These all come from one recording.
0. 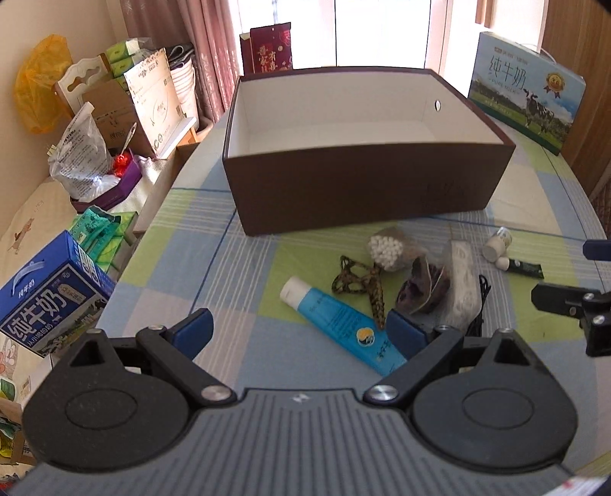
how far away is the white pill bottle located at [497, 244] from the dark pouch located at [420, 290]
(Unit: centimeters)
14.8 cm
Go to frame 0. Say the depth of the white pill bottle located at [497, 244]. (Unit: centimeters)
29.1 cm
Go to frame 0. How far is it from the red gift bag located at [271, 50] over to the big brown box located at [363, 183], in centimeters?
45.3 cm
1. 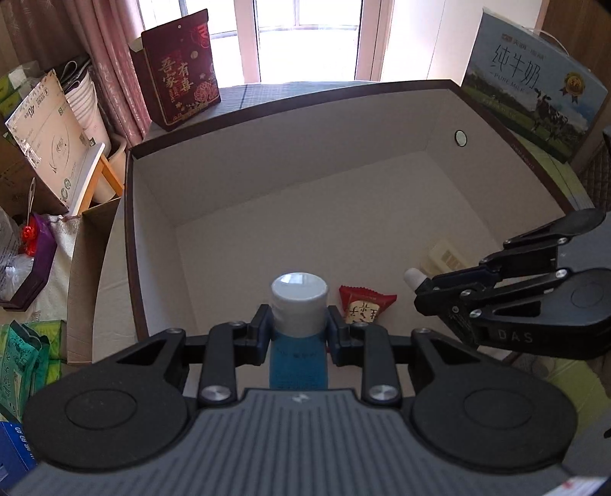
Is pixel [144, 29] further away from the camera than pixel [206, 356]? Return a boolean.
true
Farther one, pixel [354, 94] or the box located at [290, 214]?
the box located at [290, 214]
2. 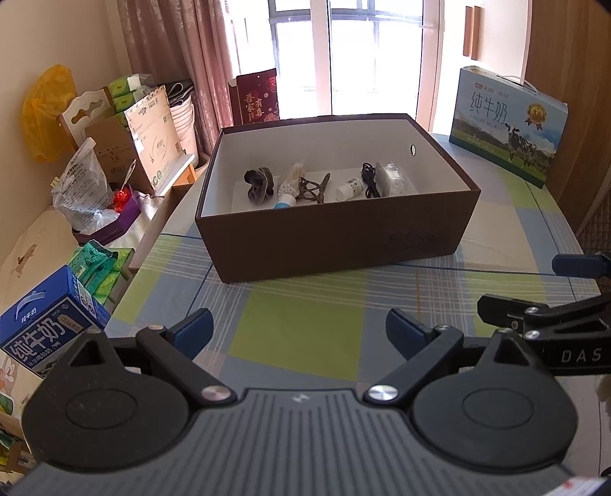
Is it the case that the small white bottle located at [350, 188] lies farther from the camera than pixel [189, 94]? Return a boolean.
false
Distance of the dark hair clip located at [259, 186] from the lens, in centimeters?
45.9 cm
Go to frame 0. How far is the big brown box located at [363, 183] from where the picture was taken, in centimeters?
29.5 cm
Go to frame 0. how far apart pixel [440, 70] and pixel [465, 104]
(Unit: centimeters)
143.1 cm
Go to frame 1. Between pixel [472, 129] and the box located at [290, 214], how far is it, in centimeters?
23.1 cm
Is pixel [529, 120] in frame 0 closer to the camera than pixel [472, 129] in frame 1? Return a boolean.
false
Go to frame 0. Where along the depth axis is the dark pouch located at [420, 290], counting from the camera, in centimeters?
24.2 cm
